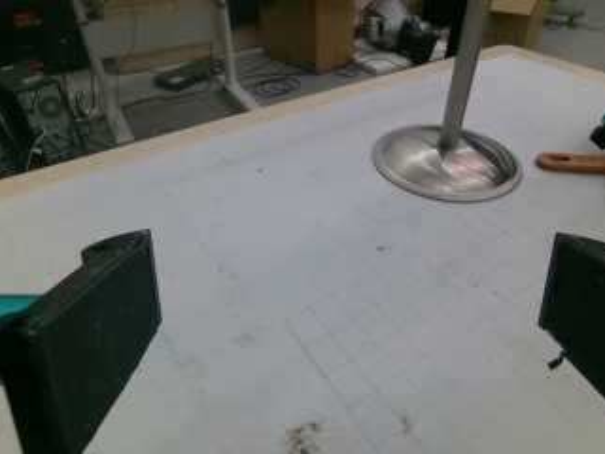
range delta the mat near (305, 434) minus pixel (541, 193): -0.159 meters.
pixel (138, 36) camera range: 1.758 meters.
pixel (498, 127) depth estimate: 0.480 meters.
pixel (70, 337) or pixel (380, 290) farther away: Pixel (380, 290).
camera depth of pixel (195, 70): 2.265 meters.
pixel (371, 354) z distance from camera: 0.256 meters.
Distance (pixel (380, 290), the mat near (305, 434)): 0.114 meters.
